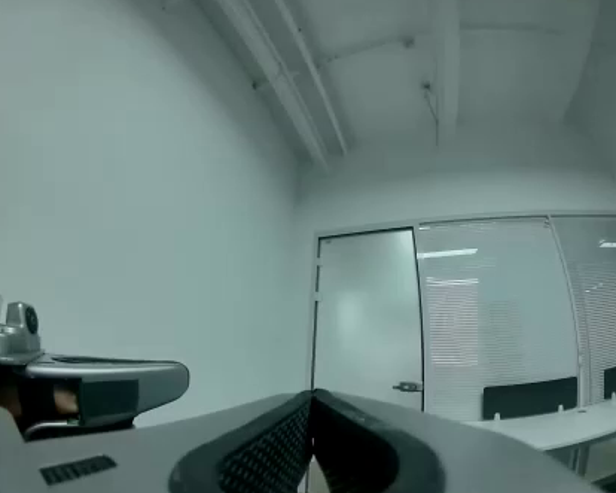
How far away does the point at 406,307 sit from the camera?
5.382 ft

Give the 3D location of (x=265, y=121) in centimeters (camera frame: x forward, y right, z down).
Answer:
(210.9, -42.0, -123.9)

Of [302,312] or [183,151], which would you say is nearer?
[183,151]

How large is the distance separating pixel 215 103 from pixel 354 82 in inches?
55.88

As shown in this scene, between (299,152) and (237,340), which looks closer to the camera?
(237,340)

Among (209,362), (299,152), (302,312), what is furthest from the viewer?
(299,152)

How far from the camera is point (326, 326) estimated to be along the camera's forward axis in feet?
5.981

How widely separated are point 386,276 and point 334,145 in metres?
1.772

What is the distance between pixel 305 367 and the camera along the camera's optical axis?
170.6 centimetres

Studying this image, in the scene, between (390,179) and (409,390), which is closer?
(409,390)

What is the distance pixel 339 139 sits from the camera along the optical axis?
93.38 inches

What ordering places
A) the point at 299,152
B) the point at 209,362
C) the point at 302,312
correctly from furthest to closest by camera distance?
the point at 299,152
the point at 302,312
the point at 209,362

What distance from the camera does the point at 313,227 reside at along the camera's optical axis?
2290mm

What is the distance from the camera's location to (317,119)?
2426 millimetres

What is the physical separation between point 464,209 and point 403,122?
1272mm

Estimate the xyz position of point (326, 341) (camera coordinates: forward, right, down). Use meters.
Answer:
(1.768, 0.153, 0.797)

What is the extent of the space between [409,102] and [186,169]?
2292mm

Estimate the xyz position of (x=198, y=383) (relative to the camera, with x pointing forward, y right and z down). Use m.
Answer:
(0.969, -0.577, 0.689)

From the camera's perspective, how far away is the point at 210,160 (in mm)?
1360

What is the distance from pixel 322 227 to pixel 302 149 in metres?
1.076

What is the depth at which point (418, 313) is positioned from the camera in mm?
1585

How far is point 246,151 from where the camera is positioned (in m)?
1.740

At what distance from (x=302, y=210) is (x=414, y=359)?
1792 millimetres
